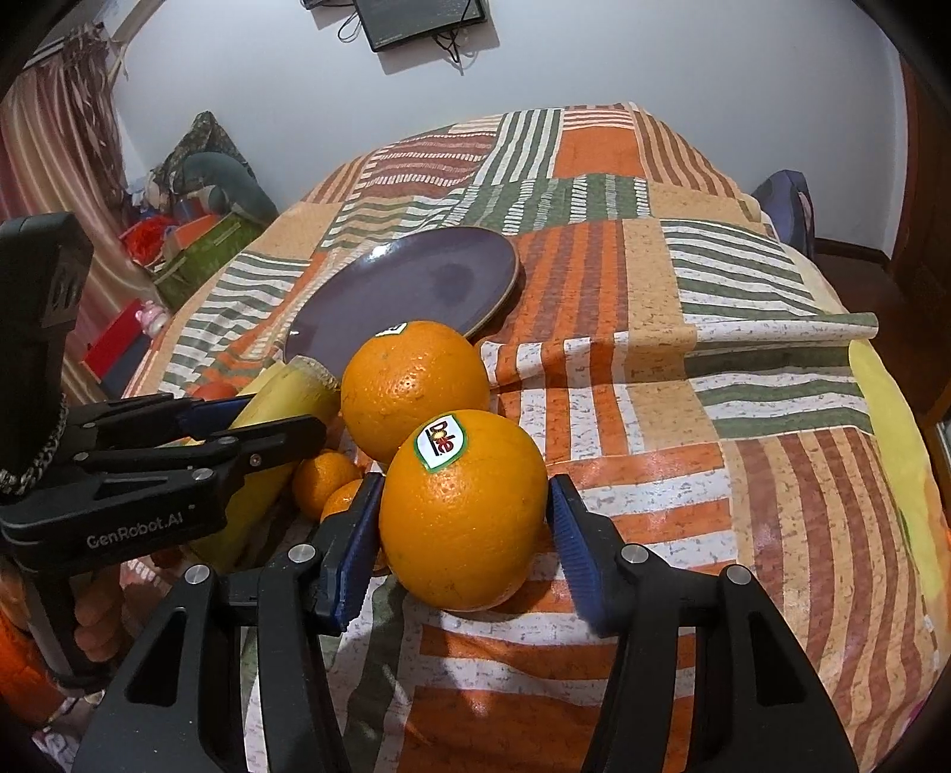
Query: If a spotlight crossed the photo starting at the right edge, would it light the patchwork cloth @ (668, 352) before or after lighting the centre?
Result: Before
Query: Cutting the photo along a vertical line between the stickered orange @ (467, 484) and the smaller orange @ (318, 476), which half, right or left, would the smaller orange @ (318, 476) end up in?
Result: Left
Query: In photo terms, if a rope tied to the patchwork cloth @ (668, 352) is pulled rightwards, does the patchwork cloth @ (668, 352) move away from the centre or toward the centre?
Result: Away from the centre
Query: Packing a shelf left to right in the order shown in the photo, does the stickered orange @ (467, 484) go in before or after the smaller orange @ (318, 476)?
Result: After
